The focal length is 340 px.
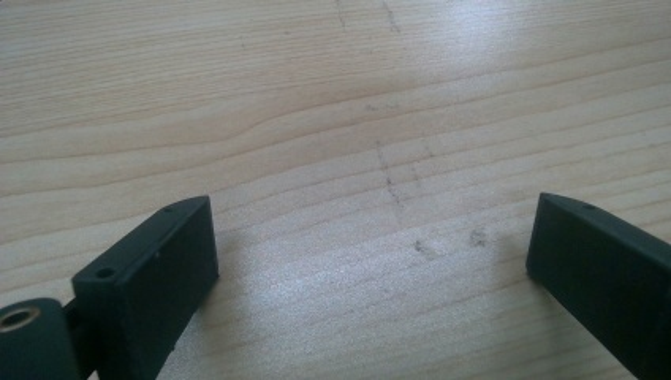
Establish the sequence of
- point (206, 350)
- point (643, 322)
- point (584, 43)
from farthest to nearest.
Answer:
1. point (584, 43)
2. point (206, 350)
3. point (643, 322)

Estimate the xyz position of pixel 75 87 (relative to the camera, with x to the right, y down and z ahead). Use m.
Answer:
(-0.102, -0.040, 0.133)

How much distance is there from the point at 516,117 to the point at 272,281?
0.343 ft

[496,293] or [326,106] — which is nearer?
[496,293]

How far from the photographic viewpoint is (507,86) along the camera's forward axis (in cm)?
13.4

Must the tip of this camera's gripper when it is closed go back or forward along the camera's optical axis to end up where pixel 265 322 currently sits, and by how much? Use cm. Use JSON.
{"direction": "back", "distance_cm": 1.8}

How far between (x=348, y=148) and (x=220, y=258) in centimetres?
5.6

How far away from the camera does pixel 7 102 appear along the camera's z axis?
0.425 ft

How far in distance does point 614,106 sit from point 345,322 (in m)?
0.129

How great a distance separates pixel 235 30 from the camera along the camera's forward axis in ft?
0.482

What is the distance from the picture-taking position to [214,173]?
0.116m

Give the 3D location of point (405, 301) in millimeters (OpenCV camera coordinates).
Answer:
(20, 32, 98)

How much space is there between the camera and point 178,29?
0.147m

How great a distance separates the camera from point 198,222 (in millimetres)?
79

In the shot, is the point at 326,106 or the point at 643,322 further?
the point at 326,106

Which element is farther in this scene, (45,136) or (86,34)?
(86,34)

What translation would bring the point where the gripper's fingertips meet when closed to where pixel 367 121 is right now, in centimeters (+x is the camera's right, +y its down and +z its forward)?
(0.2, -3.3, 1.2)

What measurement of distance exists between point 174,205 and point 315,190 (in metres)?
0.045

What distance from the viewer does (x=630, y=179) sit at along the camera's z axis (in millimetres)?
116

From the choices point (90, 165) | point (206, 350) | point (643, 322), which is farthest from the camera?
point (90, 165)

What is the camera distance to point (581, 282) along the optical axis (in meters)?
0.073

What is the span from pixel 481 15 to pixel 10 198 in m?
0.194

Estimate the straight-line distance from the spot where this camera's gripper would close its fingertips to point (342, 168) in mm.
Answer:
17

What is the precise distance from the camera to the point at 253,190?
113mm

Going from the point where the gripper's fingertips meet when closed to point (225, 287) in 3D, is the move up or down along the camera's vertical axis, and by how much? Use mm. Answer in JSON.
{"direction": "down", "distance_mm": 21}

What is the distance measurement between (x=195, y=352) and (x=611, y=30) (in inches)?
7.96

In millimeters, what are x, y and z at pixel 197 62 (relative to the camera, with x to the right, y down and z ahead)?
(-56, -52, 139)
